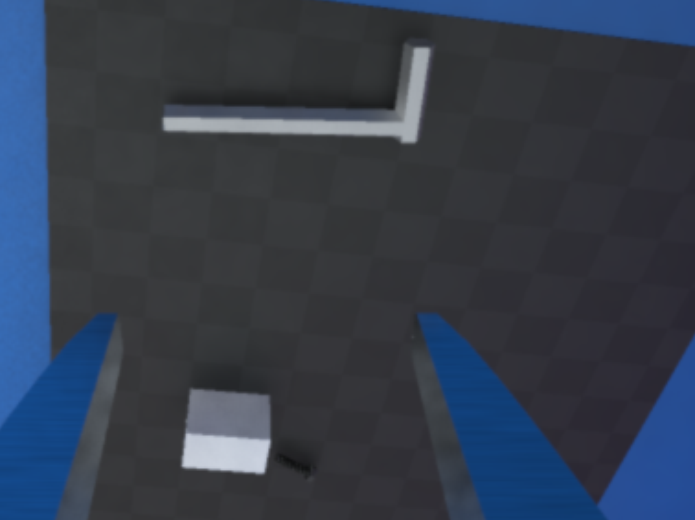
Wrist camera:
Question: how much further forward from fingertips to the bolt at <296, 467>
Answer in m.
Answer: 0.097

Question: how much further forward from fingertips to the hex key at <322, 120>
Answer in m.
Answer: 0.084

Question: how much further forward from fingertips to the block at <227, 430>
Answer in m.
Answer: 0.079

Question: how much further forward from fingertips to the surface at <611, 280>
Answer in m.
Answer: 0.096

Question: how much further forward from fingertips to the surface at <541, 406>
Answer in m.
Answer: 0.100

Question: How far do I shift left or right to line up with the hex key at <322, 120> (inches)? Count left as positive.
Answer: -0.7

